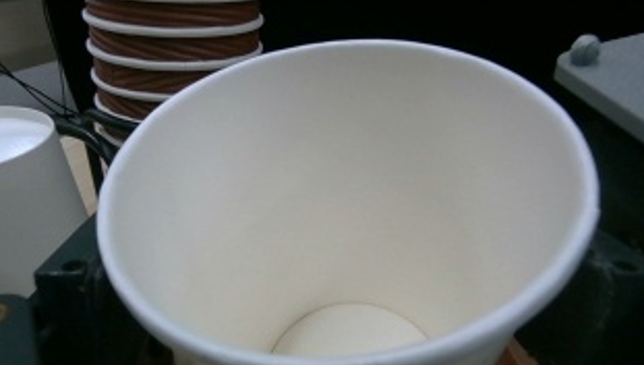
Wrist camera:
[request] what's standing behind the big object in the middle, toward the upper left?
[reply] a brown and white ribbed stack
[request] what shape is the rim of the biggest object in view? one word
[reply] round
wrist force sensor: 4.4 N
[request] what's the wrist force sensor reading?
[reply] The wrist force sensor reads 4.4 N.
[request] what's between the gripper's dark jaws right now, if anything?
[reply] a white cup
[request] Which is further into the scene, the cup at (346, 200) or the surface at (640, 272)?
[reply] The cup at (346, 200).
